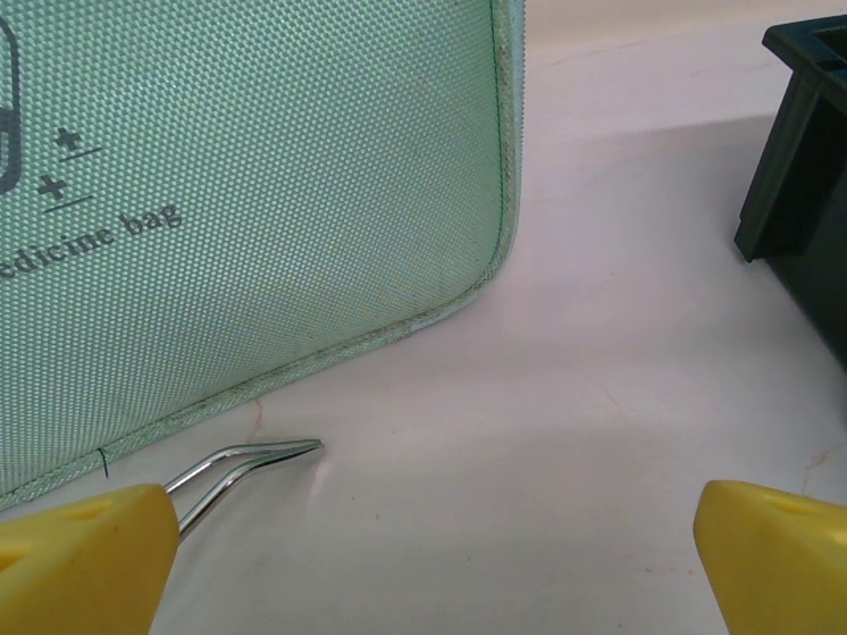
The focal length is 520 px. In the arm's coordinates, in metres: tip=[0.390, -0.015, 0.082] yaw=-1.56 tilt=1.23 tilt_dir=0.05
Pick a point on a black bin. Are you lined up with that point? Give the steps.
Black bin: pixel (794, 172)
Where the gripper would land, going straight down: (464, 618)
Error right in the picture ≈ 0.122 m
Error up in the picture ≈ 0.117 m
Picture right, in the arm's axes = (cos(yaw), sin(yaw)) = (cos(-1.56), sin(-1.56)) = (0.011, -1.000)
Picture up, in the arm's axes = (-sin(yaw), cos(yaw)) = (1.000, 0.011)
Move = error right * picture right + error up * picture up = 0.122 * (0.011, -1.000) + 0.117 * (1.000, 0.011) = (0.118, -0.121) m
Goal = tip + move = (0.390, -0.015) + (0.118, -0.121) = (0.508, -0.136) m
Distance to move = sqrt(0.118^2 + (-0.121)^2) = 0.169 m
Lined up (within 0.02 m)? 0.169 >= 0.02, so no
